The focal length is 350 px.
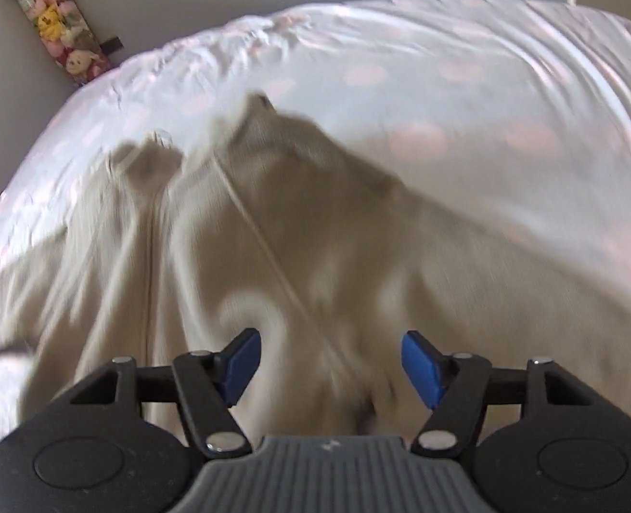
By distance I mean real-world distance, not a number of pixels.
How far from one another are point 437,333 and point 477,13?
669 mm

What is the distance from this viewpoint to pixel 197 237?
1.050ft

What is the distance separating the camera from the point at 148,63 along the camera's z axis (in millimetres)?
814

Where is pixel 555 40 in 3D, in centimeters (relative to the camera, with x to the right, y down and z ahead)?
(43.5, -39.6, 46.4)

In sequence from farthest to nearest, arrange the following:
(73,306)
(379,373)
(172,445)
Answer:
1. (73,306)
2. (379,373)
3. (172,445)

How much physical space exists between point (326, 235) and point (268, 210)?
0.187 ft

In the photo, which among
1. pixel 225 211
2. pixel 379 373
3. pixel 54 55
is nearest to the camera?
pixel 379 373

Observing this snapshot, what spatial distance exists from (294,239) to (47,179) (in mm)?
694

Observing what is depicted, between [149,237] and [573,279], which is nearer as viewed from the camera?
[573,279]

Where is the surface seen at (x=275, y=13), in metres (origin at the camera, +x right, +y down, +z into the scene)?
(-0.200, -1.117, 1.387)

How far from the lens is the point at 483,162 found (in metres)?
0.368

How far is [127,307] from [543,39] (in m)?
0.762

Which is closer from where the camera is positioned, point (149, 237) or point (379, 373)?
point (379, 373)

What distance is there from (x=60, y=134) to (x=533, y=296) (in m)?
1.090

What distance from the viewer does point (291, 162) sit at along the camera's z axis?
0.325 metres

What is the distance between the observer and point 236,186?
31.8 centimetres

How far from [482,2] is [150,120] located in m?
0.754

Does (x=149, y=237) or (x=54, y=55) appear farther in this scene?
(x=54, y=55)

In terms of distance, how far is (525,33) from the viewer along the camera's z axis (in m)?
0.494

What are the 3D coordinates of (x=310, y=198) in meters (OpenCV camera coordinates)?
(-0.005, -0.054, 0.332)

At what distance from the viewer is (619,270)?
0.261m

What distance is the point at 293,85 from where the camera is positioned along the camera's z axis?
54.5 centimetres

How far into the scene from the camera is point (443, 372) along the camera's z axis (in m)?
0.089
